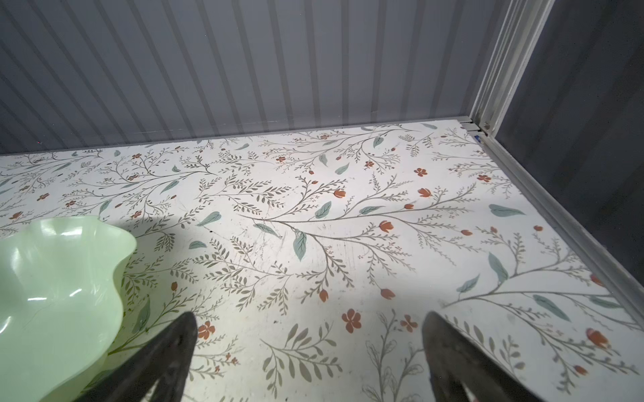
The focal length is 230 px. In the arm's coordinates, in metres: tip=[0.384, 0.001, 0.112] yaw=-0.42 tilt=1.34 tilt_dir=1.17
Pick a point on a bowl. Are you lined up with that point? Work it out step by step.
Bowl: pixel (63, 260)
Spot straight below the gripper: (321, 389)
Gap right in the picture ≈ -0.256 m
Gap up in the picture ≈ 0.100 m
Picture right, in the arm's axes = (cos(yaw), sin(yaw)) = (cos(-0.42), sin(-0.42)) = (0.913, -0.408)
Picture up, in the arm's axes = (-sin(yaw), cos(yaw)) = (0.408, 0.913)
Move = gap right × picture right + gap up × picture up = -0.256 × (0.913, -0.408) + 0.100 × (0.408, 0.913) = (-0.193, 0.196) m
Goal = tip + move = (0.384, 0.001) + (-0.193, 0.196) = (0.191, 0.197) m
Distance to move = √((-0.193)² + 0.196²) = 0.275 m
Lined up (within 0.02 m)? 0.275 ≥ 0.02, so no
